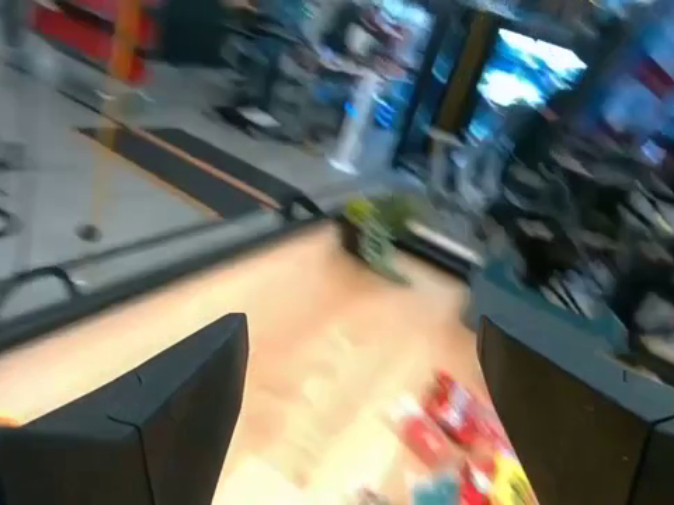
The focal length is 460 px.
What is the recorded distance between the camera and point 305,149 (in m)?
4.615

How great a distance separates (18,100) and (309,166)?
91.20 inches

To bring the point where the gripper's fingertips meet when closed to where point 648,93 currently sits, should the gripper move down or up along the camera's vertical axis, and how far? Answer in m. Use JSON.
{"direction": "up", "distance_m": 0.425}

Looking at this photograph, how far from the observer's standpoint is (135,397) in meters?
0.065

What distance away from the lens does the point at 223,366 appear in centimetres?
8.7

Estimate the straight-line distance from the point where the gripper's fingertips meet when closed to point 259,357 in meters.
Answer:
0.371

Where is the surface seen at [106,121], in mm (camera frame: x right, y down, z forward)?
(-1802, -1024, 3505)

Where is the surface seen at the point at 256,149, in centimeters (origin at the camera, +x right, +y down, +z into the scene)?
(-73.7, -94.1, 415.0)

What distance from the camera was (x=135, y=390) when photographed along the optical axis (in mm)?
67

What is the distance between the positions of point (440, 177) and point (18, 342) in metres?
3.187

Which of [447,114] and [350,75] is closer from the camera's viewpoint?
[447,114]

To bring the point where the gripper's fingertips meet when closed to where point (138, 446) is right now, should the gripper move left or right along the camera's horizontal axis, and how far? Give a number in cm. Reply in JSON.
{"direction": "left", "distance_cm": 3.3}

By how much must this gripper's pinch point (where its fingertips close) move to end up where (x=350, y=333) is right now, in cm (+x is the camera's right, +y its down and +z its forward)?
(0.8, 7.8, 44.2)

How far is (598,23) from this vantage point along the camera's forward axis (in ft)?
3.405

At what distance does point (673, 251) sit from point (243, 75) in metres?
4.443

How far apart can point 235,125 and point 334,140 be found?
0.994 metres

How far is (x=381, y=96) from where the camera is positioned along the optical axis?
13.803 ft

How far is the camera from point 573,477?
0.074 m

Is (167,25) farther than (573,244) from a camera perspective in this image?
Yes

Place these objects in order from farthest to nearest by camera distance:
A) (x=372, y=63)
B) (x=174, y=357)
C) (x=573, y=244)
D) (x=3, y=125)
(x=372, y=63) → (x=3, y=125) → (x=573, y=244) → (x=174, y=357)

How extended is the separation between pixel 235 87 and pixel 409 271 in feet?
14.045

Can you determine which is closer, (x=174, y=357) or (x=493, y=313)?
(x=174, y=357)

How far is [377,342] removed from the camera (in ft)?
1.807

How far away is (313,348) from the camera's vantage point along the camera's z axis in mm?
504

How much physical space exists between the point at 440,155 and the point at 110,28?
8.913 ft

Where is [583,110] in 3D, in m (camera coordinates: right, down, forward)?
(0.571, -0.330, 1.062)

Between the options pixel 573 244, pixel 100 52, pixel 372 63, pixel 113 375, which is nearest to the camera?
pixel 113 375
